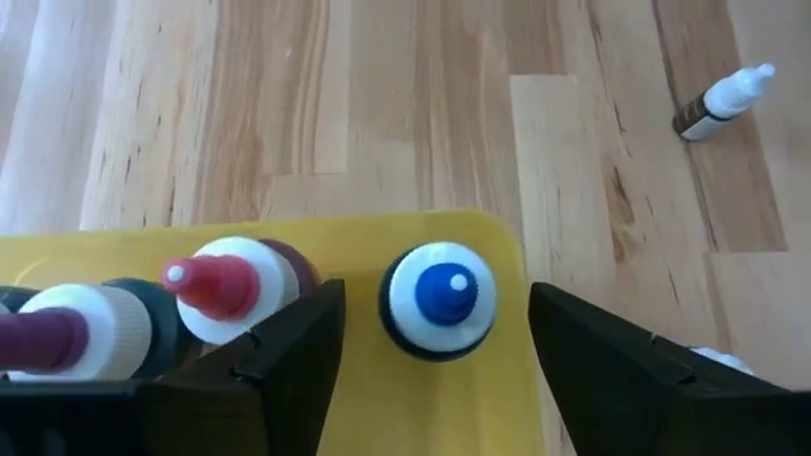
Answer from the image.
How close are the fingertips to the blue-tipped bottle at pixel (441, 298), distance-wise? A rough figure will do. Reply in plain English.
About 0.02 m from the blue-tipped bottle at pixel (441, 298).
